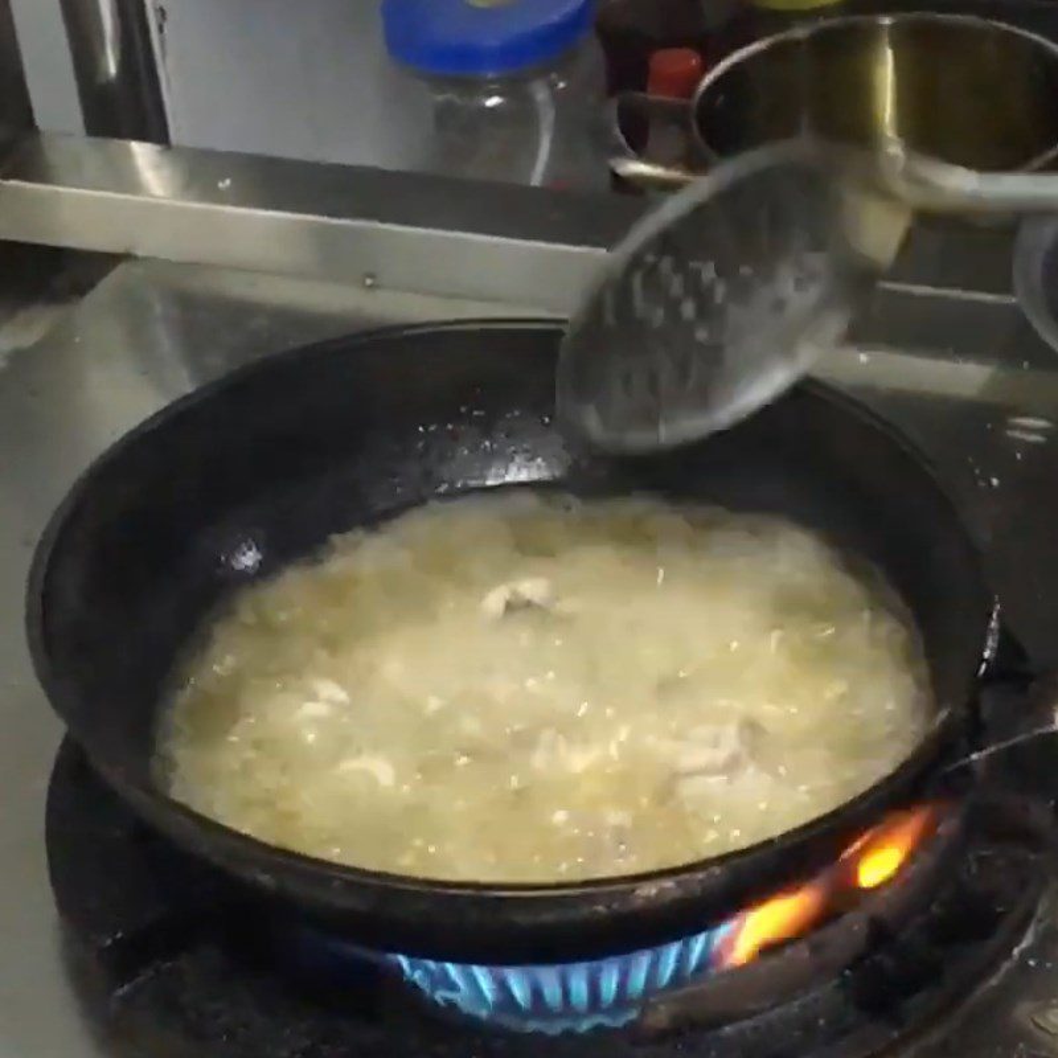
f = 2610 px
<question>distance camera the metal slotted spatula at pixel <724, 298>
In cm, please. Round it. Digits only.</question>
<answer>84</answer>
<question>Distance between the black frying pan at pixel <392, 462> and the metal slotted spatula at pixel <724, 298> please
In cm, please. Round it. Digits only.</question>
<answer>17</answer>
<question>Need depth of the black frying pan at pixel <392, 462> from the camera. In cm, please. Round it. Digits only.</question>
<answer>96</answer>
